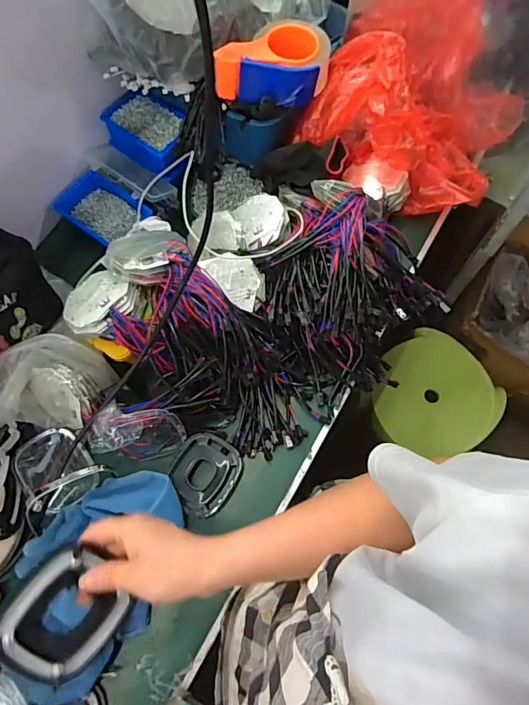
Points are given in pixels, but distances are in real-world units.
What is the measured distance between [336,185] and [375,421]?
0.531m

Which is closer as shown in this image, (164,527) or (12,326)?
(164,527)

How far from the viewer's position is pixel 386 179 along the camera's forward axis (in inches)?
30.40

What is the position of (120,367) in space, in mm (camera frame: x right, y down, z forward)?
(-208, 22, 646)

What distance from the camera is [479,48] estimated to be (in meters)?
0.784

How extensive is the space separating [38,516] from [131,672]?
243 millimetres

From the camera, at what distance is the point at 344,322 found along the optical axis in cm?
64.0

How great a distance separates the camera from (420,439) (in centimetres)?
97.9

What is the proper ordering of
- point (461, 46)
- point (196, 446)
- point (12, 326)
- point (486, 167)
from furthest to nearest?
1. point (486, 167)
2. point (461, 46)
3. point (196, 446)
4. point (12, 326)

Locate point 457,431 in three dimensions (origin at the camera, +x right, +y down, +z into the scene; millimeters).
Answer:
(425, 174, 978)

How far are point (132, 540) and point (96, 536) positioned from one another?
0.131 ft

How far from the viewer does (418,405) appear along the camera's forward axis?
98.7 cm

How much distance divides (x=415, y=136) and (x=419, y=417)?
57.0cm

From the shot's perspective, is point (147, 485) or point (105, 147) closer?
point (147, 485)

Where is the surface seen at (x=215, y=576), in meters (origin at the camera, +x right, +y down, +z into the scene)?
(-0.040, 0.182, 0.356)

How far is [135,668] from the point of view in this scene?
0.581 metres

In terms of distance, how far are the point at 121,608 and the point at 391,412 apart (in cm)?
72.3

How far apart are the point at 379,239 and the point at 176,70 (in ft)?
1.318

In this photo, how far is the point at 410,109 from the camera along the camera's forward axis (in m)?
0.646

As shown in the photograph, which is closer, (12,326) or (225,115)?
(12,326)

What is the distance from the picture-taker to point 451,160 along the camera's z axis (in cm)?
78.2

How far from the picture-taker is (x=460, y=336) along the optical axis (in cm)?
112.8

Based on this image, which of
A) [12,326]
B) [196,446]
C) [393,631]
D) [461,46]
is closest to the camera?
[393,631]
